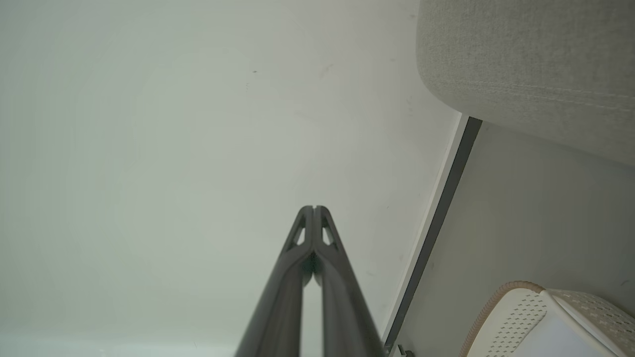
Q1. Is point (69, 245) nearer than 40 centimeters to the camera or not? Yes or no?
A1. No

Q2. Is point (419, 100) nearer than 100 centimeters to the camera or not? Yes or no?
A2. Yes

Q3. Is point (508, 20) nearer than 11 centimeters to the camera or not? Yes or no?
A3. No

Q4. Is point (246, 165) nearer than 130 centimeters to the camera or not? Yes or no?
A4. Yes

Q5. Is point (420, 17) nearer than 20 centimeters to the camera or not? Yes or no?
A5. No

Q6. Is point (350, 230) nearer than 200 centimeters to the camera or not? Yes or no?
A6. Yes

Q7. For this image, determine the depth of point (555, 135). Tell me briefly.
A7. 19.7 centimeters or so.

Q8. How far would I have to move to get from point (508, 20) to point (350, 230) in a straight line? Tell me briefly.
A8. Close to 63.9 centimeters.

